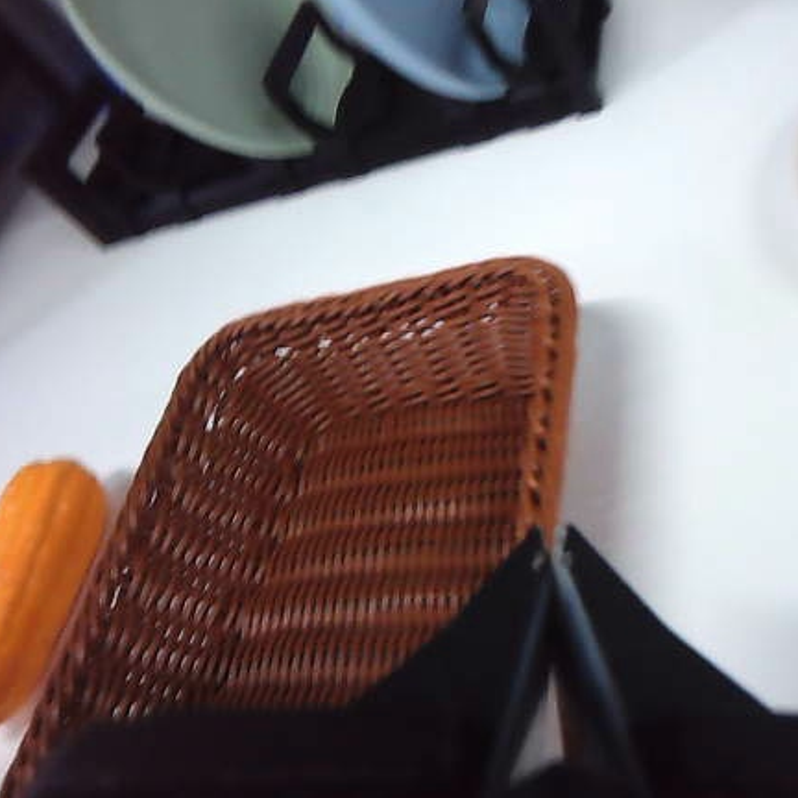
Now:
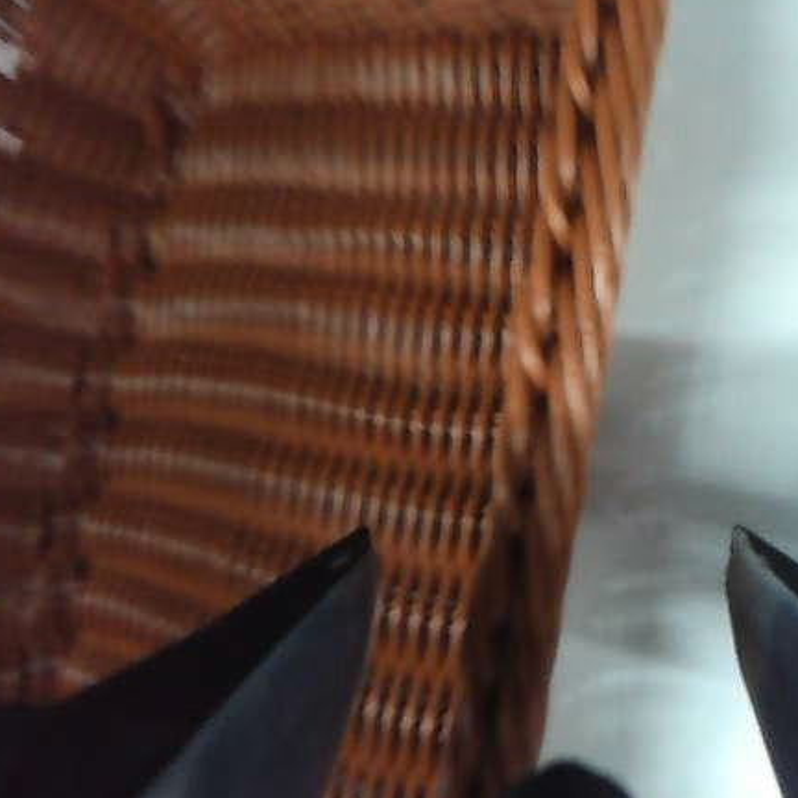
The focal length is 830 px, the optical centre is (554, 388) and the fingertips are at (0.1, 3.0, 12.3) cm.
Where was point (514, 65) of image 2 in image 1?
[505, 409]
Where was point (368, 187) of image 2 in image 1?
[422, 476]
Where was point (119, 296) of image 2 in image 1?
[256, 561]
